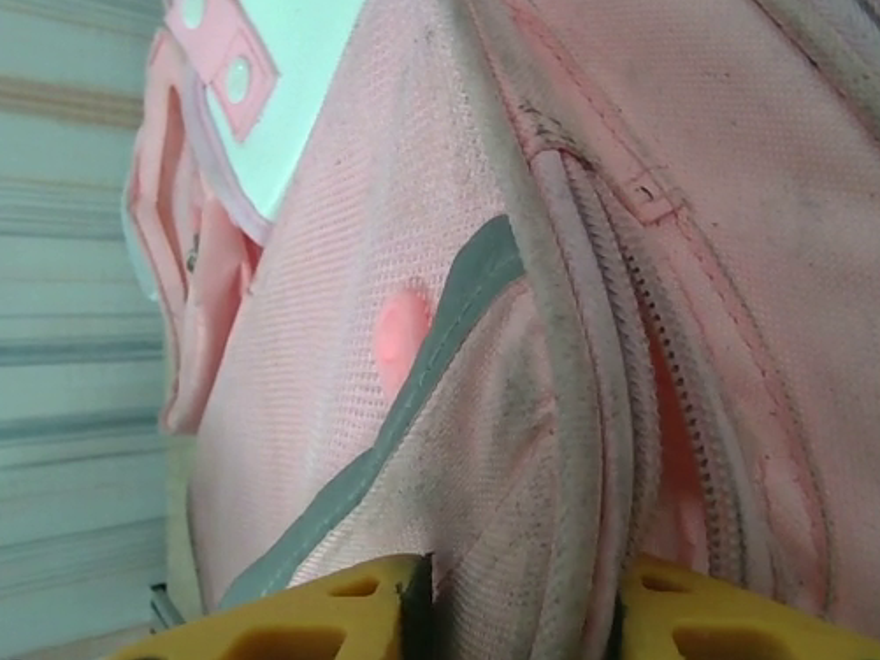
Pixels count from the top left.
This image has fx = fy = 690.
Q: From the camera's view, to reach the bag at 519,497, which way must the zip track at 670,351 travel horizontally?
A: Left.
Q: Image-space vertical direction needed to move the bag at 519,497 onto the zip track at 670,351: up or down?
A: Up.
